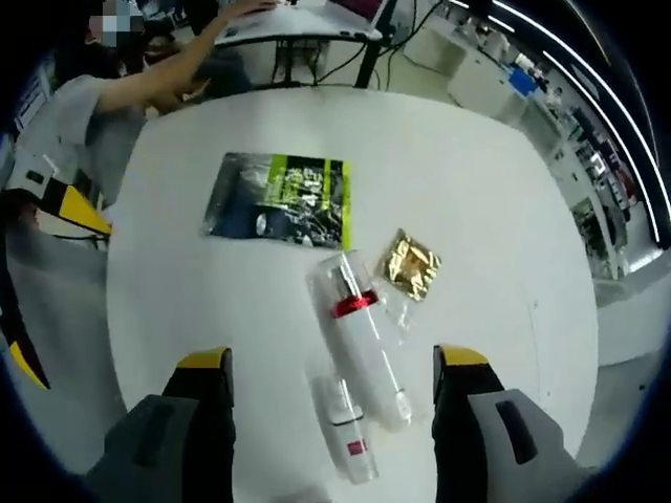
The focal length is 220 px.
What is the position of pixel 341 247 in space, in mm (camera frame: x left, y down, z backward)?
(-10, -5, -227)

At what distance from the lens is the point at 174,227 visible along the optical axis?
0.203 metres

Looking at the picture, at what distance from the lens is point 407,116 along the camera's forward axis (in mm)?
343

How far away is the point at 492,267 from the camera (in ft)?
0.843

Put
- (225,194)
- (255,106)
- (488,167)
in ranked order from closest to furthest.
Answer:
(225,194) → (255,106) → (488,167)

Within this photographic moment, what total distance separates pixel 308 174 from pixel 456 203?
213 millimetres

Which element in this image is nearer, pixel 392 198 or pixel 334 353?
pixel 334 353

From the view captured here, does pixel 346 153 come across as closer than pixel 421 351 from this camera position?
No

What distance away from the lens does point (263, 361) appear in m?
0.177

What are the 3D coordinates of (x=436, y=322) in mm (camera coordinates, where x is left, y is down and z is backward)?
(-115, 76, -216)

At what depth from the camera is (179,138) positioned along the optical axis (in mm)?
246

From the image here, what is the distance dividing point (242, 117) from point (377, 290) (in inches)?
12.25

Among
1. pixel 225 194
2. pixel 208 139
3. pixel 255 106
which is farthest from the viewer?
pixel 255 106

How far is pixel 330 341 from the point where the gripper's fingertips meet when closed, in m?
0.072

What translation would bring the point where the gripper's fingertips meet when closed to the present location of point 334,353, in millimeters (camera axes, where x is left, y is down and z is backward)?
(8, 38, -62)

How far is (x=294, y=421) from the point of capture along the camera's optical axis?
159 millimetres

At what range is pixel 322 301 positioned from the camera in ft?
0.673

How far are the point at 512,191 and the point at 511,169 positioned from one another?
0.093 meters

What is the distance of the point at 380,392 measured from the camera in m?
0.151

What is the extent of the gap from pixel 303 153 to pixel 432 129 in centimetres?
26.4

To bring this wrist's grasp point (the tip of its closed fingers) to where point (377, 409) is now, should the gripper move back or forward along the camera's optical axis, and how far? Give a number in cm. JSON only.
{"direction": "forward", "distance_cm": 2.1}

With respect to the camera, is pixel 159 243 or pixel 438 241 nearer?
pixel 159 243

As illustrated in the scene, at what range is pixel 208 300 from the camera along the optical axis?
7.31 inches

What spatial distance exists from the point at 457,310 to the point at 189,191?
349 millimetres

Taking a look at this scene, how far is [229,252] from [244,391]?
0.136m

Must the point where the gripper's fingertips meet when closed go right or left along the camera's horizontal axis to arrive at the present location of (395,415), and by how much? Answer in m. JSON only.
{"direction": "right", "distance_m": 0.041}

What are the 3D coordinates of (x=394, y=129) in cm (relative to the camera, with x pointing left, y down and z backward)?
(-10.5, -20.5, -31.9)
